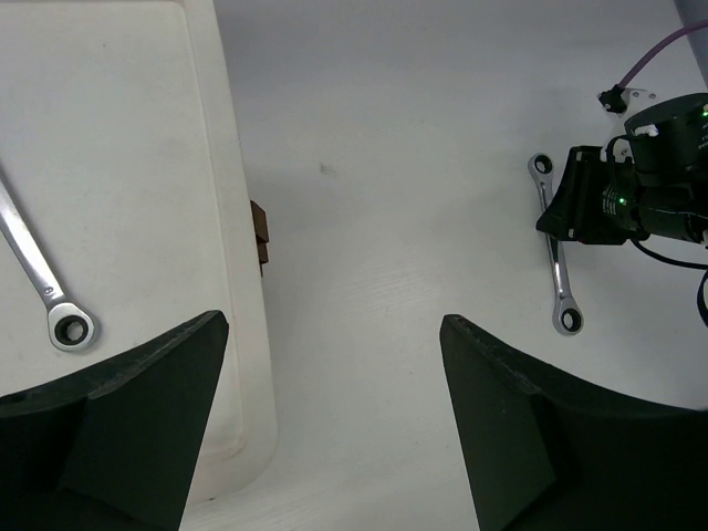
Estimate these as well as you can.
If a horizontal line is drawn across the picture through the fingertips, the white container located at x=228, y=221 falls above it.
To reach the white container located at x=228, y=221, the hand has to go left.
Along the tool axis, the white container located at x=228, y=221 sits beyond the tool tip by 73 mm.
